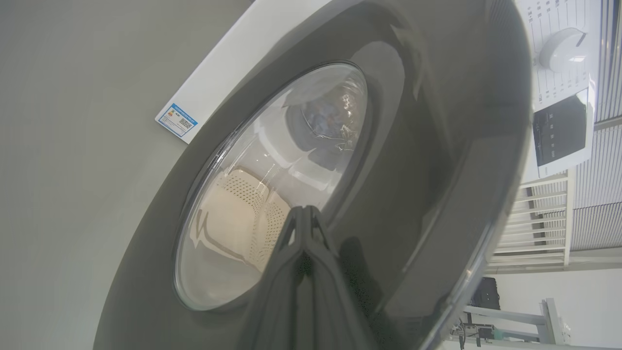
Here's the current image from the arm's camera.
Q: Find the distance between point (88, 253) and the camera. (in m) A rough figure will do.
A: 0.48 m
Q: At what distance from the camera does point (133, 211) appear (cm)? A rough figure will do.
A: 57 cm
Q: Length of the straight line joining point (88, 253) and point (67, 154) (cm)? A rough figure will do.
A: 23 cm
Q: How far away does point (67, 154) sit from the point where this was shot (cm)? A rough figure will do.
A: 51 cm
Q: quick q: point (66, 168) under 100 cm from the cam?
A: yes
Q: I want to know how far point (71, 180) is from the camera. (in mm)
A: 499 mm
